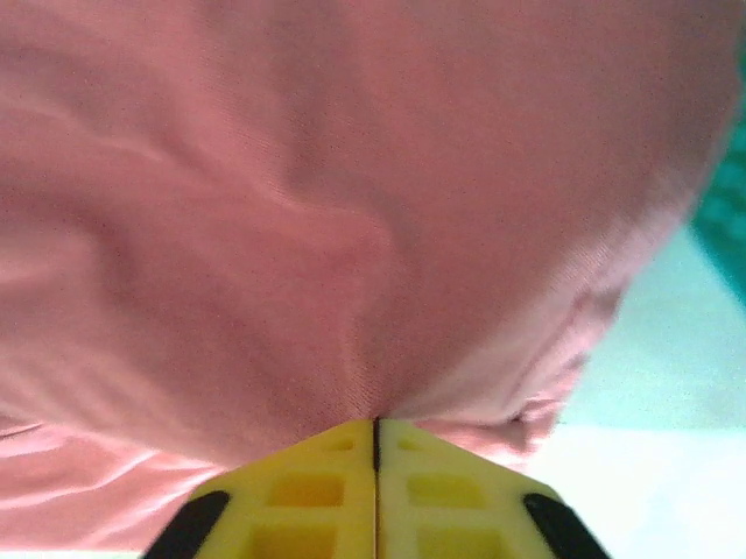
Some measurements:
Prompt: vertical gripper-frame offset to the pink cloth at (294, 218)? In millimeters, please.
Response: Up 28mm

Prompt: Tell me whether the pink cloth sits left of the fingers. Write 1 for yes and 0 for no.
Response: 1

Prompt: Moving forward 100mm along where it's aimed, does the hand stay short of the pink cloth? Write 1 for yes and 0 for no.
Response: 0

